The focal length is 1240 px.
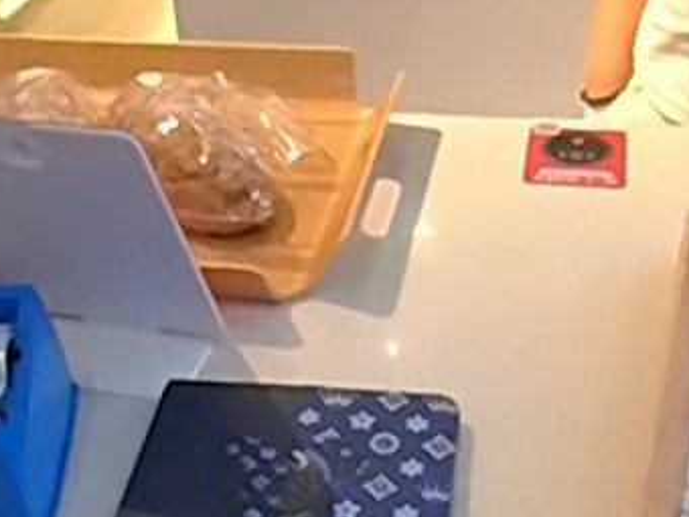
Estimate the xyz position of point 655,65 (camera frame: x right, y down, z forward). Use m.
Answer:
(0.262, -0.161, 1.077)

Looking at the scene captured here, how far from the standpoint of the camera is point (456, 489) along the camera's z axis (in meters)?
0.660

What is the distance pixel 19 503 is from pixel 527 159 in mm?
495

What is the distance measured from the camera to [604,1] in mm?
1140

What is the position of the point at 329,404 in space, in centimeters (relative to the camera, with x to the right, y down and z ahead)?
(-0.9, 8.4, 70.7)

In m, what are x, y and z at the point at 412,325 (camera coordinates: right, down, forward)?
(0.043, 0.043, 0.800)

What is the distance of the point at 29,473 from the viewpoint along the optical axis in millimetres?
636

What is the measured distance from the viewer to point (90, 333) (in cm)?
79.1

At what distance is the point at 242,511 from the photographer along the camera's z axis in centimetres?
63.7

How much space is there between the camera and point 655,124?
1.012m

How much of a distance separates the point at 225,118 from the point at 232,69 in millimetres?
115

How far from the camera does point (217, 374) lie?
0.757 m

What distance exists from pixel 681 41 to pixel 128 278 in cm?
53.0

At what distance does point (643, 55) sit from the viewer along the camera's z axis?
110.5 centimetres

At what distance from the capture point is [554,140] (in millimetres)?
983
